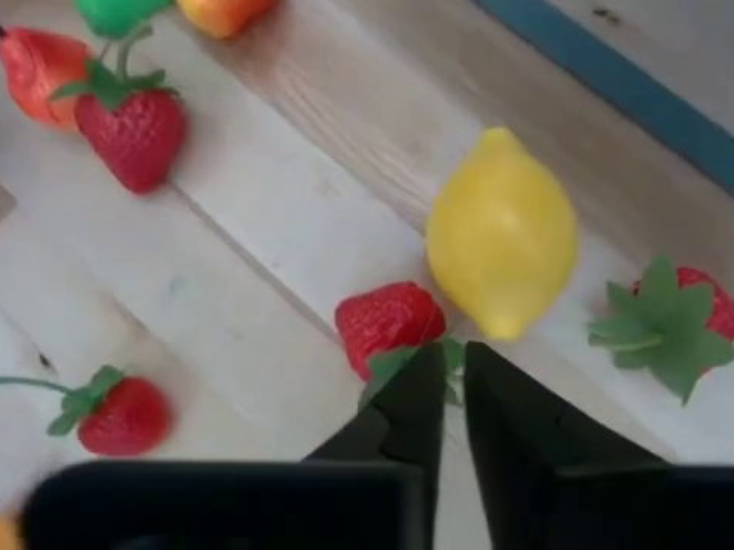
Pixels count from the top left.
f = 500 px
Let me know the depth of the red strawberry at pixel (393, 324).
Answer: 5.7 inches.
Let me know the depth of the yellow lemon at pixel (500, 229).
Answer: 5.0 inches.
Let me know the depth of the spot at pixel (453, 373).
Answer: 6.2 inches.
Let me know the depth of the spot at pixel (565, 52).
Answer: 6.6 inches.
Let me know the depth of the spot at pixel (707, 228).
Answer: 6.1 inches.
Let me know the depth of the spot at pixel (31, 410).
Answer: 7.2 inches.
